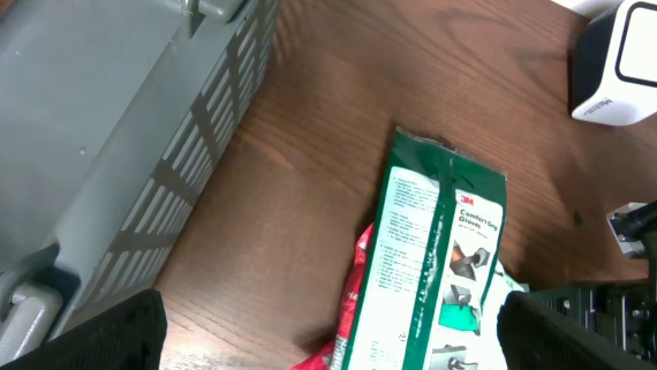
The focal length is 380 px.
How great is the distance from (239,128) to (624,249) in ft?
1.202

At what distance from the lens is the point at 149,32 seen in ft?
1.290

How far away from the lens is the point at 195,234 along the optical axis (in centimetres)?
36.8

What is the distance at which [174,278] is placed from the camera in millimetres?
357

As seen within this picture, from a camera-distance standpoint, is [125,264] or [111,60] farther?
[111,60]

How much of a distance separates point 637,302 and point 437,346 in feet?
0.514

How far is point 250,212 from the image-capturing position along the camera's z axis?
1.245ft

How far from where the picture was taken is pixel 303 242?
383 millimetres

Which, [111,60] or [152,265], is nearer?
[152,265]

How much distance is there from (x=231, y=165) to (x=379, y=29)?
237 mm

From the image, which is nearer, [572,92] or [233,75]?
[233,75]

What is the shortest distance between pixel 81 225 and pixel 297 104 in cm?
27.3

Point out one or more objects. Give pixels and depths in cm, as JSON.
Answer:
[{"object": "glove pack", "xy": [430, 272], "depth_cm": 35.0}, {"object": "red packet", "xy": [342, 327], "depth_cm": 33.1}]

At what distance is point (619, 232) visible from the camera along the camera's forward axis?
30.2 cm

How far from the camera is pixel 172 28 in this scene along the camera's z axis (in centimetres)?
39.8

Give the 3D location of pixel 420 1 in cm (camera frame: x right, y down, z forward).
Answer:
(11.3, -22.7, 45.7)

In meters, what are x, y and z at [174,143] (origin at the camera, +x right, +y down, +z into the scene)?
(-0.079, -0.021, 0.191)

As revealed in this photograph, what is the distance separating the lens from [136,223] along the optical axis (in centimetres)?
19.3
